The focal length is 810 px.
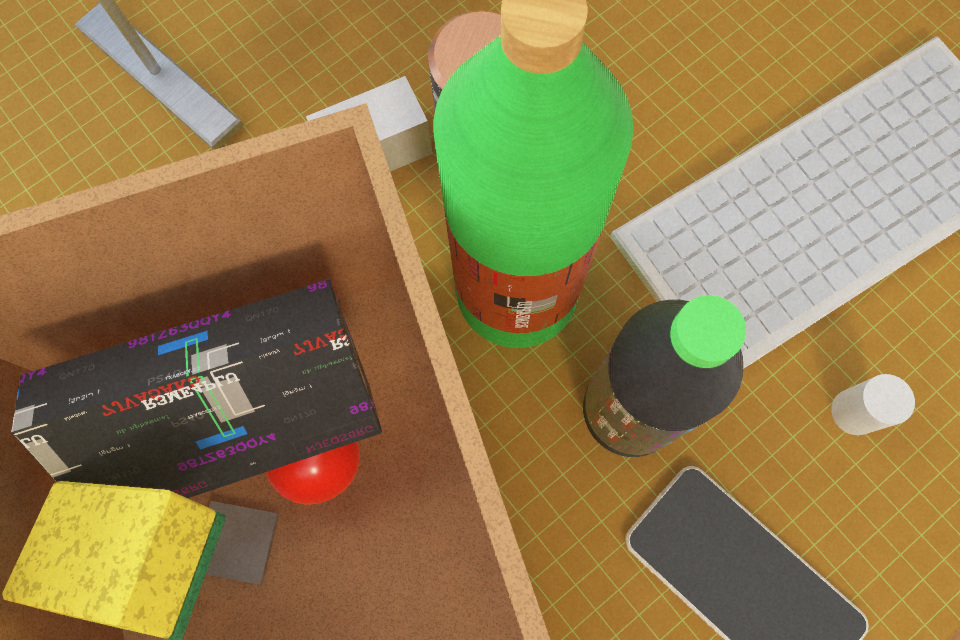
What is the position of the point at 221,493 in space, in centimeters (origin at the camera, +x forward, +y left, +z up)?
(53.9, 17.3, -11.6)

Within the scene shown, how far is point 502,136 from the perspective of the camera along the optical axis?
0.318m

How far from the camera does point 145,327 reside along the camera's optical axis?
50.7 centimetres

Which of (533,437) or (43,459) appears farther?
(533,437)

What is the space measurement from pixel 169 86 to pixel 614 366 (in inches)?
16.46

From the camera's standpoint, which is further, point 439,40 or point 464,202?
point 439,40

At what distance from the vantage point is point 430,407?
0.553 metres

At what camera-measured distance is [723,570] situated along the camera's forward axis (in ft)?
1.694

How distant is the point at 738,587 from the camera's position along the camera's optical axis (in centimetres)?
51.3

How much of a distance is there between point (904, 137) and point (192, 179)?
498mm

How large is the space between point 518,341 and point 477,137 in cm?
24.1

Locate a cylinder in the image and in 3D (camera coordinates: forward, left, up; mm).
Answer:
[873,405], at (503, -245, -53)

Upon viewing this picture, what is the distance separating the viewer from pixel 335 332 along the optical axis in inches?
16.26

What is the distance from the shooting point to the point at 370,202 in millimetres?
449

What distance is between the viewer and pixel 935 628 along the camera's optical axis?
1.682 ft

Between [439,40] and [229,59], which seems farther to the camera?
[229,59]

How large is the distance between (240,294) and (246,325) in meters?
0.091

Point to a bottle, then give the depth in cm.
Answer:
[666,374], 38.0 cm

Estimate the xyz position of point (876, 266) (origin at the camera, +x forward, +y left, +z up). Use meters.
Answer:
(0.565, -0.278, 0.037)
